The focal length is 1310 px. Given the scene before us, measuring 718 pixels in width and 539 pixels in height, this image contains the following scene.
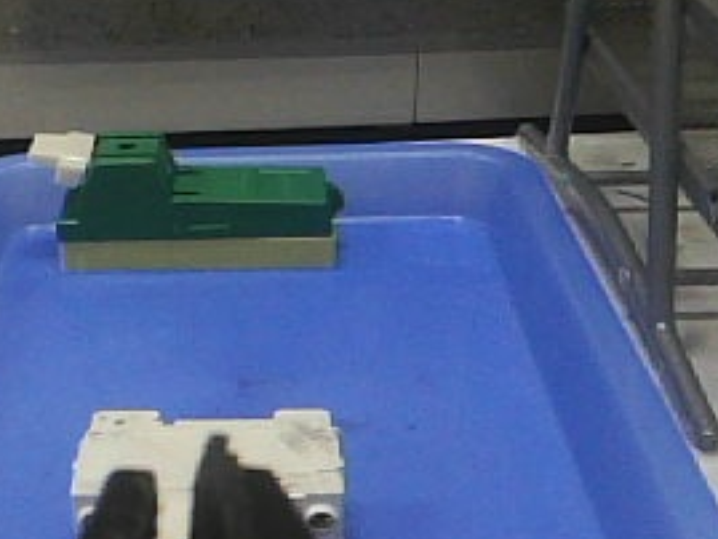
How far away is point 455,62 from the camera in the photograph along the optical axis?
0.686m

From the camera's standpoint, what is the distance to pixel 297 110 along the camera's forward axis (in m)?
0.690

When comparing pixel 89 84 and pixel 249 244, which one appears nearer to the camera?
pixel 249 244

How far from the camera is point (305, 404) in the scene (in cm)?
46.4

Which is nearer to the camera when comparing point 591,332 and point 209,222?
point 591,332

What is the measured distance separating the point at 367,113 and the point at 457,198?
0.378ft

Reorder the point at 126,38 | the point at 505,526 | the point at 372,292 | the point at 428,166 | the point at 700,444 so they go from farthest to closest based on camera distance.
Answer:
the point at 126,38, the point at 428,166, the point at 372,292, the point at 700,444, the point at 505,526

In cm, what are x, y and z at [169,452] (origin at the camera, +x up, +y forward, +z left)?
(-5.3, 37.8, 5.5)

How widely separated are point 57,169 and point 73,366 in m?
0.099

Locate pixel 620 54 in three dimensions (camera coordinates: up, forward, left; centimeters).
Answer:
(9.1, 57.5, -11.0)

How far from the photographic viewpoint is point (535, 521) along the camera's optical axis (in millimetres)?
409

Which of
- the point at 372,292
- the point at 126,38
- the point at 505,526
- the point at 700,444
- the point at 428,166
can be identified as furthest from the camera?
the point at 126,38

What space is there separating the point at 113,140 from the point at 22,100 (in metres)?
0.132

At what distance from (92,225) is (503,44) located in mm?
251

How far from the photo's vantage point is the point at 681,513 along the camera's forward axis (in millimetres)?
372

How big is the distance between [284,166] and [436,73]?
0.439 ft

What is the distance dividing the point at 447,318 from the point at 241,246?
9.4 centimetres

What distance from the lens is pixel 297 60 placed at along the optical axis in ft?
2.214

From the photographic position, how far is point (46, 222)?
1.917ft

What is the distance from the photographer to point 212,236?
0.549 m

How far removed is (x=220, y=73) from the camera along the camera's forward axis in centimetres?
67.4

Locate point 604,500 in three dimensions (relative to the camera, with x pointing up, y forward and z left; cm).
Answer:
(-6.9, 40.7, -7.3)

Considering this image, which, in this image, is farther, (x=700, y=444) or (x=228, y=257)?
(x=228, y=257)
